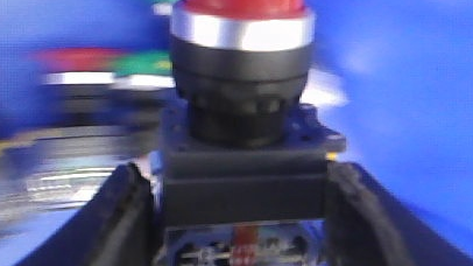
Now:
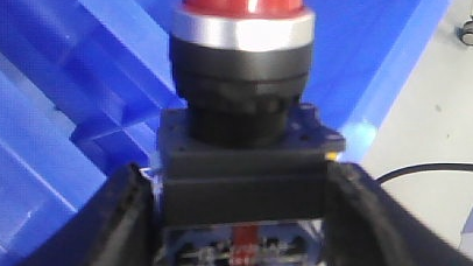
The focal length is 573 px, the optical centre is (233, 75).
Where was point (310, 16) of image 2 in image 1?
moved
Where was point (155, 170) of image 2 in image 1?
on the gripper
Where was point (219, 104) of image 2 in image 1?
moved
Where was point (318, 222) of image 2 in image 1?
moved
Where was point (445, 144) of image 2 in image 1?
out of view
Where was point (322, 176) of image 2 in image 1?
on the gripper
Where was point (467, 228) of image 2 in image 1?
out of view
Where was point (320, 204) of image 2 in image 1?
on the gripper
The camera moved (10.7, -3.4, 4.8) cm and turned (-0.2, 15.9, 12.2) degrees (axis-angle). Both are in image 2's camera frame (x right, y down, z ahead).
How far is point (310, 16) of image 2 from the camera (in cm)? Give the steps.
In image 1: it moved, so can't triangulate
Depth by eye ≈ 10.4 cm
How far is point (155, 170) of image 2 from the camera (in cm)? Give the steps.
In image 1: it moves with the camera, so can't triangulate
Depth by eye ≈ 10.9 cm
